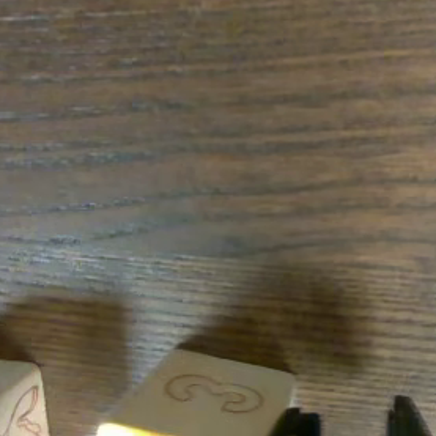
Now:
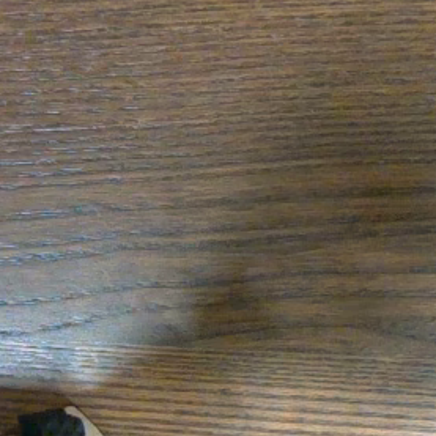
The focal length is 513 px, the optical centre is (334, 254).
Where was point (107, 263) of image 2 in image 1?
[165, 166]
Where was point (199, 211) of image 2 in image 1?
[266, 109]
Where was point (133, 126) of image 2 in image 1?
[195, 10]
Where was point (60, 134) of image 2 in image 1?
[115, 19]
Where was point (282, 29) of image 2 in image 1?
out of view
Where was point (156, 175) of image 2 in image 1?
[220, 67]
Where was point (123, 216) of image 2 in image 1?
[183, 113]
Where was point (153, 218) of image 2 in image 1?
[215, 115]
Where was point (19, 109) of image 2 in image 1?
out of view
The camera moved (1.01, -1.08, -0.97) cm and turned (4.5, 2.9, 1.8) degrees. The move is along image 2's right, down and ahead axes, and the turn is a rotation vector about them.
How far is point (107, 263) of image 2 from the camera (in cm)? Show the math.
Match in image 1: (165, 166)
Lens distortion: small
With the camera's turn undone = (165, 166) rotated by (-4.5, -2.9, -1.8) degrees = (135, 212)
Shift in y = 212 − 263 = -51 px
Pixels from centre = 212 − 254 = -42 px
Depth = (focal length × move down − pixels from centre × move ahead) / shift = (513 × (-1.08) − (-42) × (-0.97)) / (-51) = (-554.04 − 40.74) / (-51) = -594.78 / (-51) = 11.7 cm
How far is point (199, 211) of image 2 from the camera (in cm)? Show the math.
Match in image 1: (266, 109)
Lens distortion: small
With the camera's turn undone = (266, 109) rotated by (-4.5, -2.9, -1.8) degrees = (237, 153)
Shift in y = 153 − 211 = -58 px
Pixels from centre = 153 − 254 = -101 px
Depth = (focal length × move down − pixels from centre × move ahead) / shift = (513 × (-1.08) − (-101) × (-0.97)) / (-58) = (-554.04 − 97.97) / (-58) = -652.01 / (-58) = 11.2 cm
